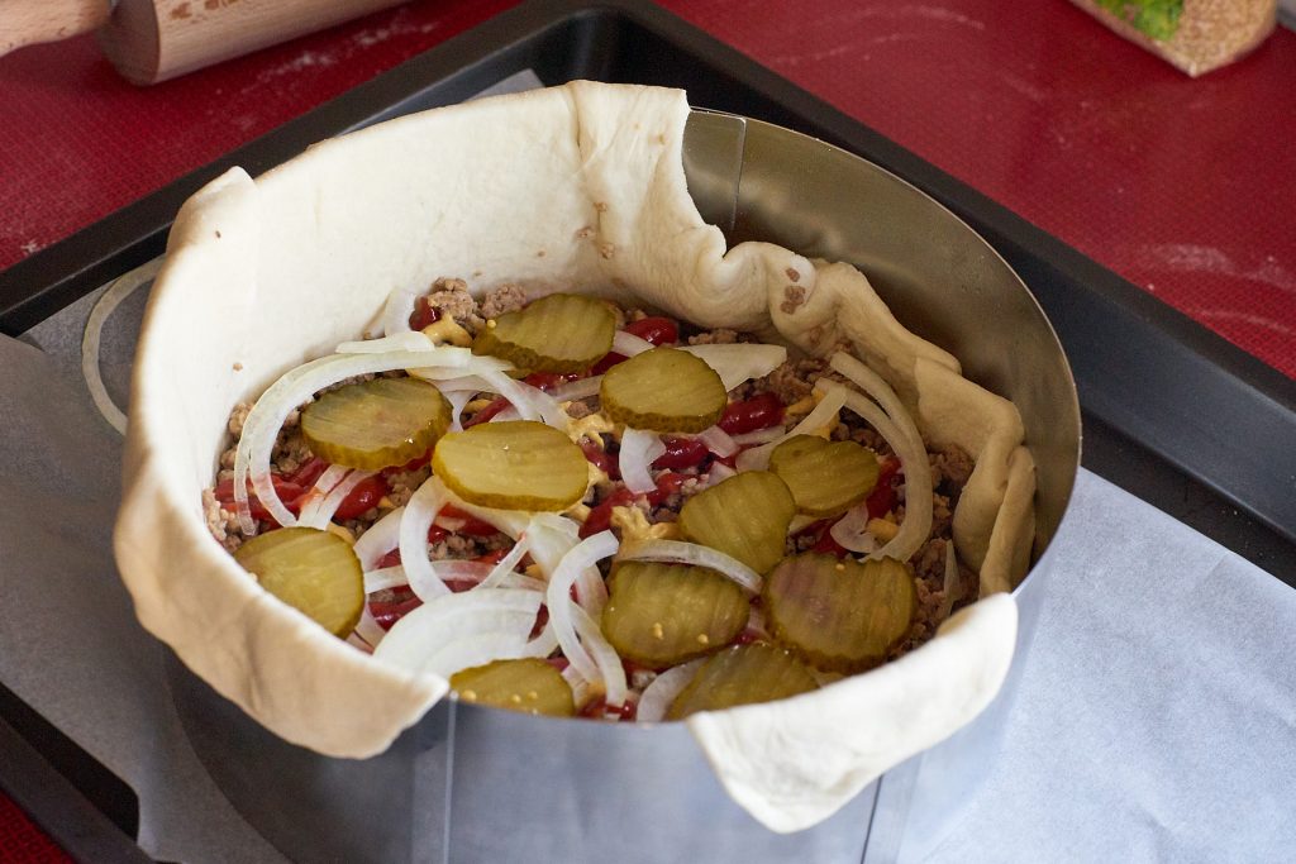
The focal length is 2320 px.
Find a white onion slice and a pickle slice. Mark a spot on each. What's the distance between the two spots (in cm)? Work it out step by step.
White onion slice: at (290, 400), depth ≈ 63.8 cm
Pickle slice: at (841, 609), depth ≈ 59.8 cm
Offset in the image plane ≈ 15.7 cm
Depth offset = 63.8 − 59.8 = 4.0 cm
Total distance = √(offset in the image plane² + depth offset²) = √(15.7² + 4.0²) = 16.2 cm
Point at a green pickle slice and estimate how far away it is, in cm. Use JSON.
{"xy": [511, 467], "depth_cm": 62.4}
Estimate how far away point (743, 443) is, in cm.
66.1
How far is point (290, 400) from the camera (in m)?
0.638
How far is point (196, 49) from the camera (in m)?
0.804
